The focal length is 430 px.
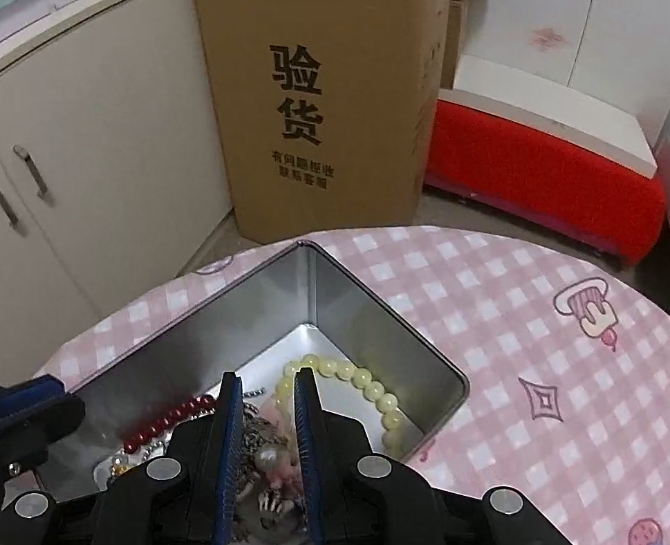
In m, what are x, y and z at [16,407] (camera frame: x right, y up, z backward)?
(-0.109, -0.048, -0.113)

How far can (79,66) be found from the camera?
1.754 ft

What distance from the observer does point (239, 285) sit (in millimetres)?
171

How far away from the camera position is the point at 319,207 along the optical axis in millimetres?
1010

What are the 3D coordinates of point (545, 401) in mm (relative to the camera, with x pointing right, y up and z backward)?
(118, -68, -206)

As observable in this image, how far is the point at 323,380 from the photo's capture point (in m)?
0.211

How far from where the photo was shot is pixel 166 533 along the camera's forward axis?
6.0cm

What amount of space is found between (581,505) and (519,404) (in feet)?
0.223

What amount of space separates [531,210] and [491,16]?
0.615 meters

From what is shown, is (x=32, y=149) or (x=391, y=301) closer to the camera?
(x=391, y=301)

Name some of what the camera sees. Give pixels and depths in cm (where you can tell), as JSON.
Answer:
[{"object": "tall cardboard box", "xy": [312, 88], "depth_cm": 77.2}, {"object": "red bead bracelet", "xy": [173, 420]}, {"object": "pearl", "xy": [270, 458], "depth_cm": 16.3}, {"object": "silver tin", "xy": [256, 323], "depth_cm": 19.9}, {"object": "pale green bead bracelet", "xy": [367, 382]}]

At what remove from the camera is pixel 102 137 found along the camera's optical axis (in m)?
0.642

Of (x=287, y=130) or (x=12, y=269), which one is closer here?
(x=12, y=269)

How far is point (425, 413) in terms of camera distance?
0.574 feet

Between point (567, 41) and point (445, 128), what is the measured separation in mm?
557

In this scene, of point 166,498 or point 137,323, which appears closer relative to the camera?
point 166,498

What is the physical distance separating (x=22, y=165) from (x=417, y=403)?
0.638 meters

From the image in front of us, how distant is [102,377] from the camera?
14.3 centimetres
